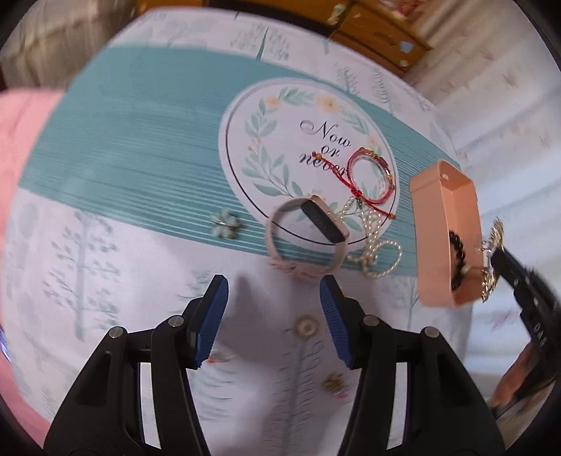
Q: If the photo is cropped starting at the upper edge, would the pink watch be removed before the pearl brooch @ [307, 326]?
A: yes
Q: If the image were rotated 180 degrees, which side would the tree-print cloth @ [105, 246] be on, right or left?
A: right
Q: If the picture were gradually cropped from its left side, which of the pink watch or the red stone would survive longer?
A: the pink watch
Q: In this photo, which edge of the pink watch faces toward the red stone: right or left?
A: left
